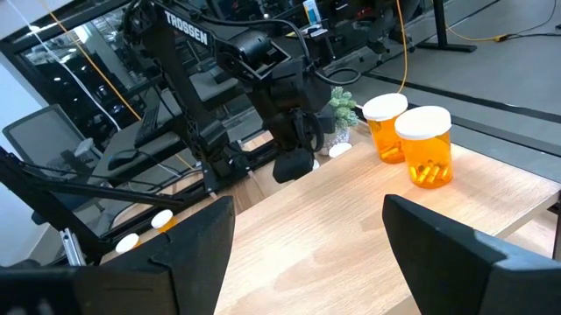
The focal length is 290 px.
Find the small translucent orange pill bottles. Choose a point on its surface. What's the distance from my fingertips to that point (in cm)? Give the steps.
Where the fingertips would meet: at (313, 205), depth: about 10.9 cm
Small translucent orange pill bottles: at (424, 146), depth: about 24.3 cm
Ahead = object depth - fingertip depth = 24.3 - 10.9 = 13.4 cm
Right of the fingertips: about 10.8 cm
Down from the fingertips: about -2.8 cm
Straight-line distance = sqrt(ahead^2 + right^2 + down^2) = sqrt(13.4^2 + 10.8^2 + (-2.8)^2) = 17.4 cm
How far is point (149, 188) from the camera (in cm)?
88.7
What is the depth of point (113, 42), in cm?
328.3
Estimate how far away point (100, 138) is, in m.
3.38
